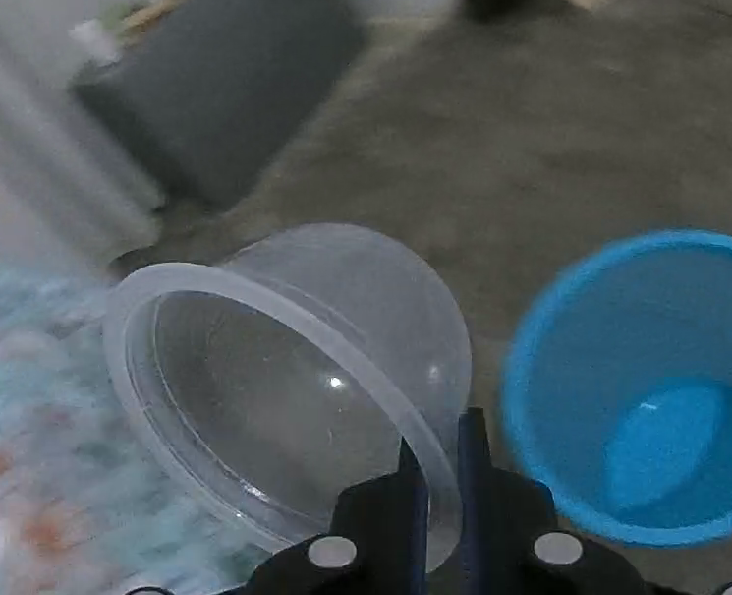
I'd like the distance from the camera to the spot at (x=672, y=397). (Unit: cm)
55.2 cm
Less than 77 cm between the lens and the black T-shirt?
I can't find the black T-shirt in this picture.
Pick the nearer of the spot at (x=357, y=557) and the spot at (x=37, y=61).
the spot at (x=357, y=557)
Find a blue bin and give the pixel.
(x=673, y=386)
